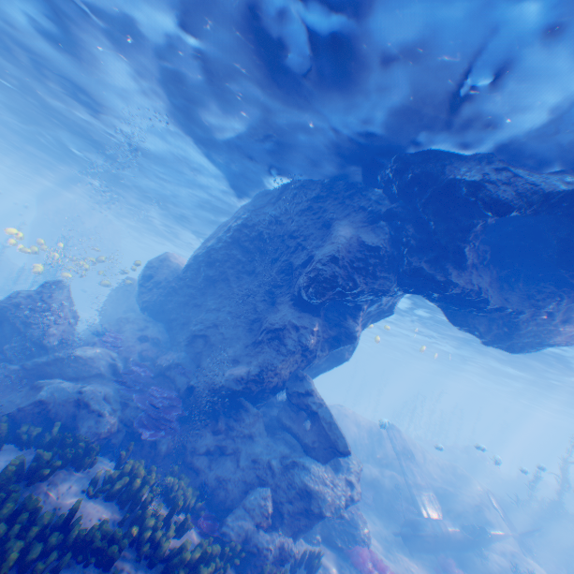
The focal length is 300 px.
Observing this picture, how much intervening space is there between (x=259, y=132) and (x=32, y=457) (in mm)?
11224

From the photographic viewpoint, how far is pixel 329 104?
26.9 feet

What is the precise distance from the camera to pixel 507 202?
22.9 feet

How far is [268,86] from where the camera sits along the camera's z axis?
8.47 meters

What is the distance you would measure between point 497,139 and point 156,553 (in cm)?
1184

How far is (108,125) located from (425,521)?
1000 inches

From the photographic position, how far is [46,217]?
123 feet

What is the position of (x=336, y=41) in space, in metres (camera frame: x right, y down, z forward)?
(1.07, -5.29, 6.54)

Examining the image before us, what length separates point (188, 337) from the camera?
1346 cm

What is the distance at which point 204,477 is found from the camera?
31.9ft

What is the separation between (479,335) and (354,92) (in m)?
9.85

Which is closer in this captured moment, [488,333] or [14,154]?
[488,333]

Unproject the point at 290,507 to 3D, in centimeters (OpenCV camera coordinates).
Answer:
(11, 691, 925)

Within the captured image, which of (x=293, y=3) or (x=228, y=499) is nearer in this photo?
(x=293, y=3)

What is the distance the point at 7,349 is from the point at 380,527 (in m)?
19.0

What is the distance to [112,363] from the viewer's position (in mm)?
11875

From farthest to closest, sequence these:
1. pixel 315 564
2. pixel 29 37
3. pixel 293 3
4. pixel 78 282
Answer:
pixel 78 282, pixel 29 37, pixel 315 564, pixel 293 3

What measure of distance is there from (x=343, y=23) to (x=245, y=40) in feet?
8.45

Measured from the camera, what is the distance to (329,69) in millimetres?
7236

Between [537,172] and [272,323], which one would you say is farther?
[272,323]

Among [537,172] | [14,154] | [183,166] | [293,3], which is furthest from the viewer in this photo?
[14,154]

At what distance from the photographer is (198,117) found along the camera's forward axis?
36.7 ft

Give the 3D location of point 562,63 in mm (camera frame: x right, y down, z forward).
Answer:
(4848, -3936, 5301)
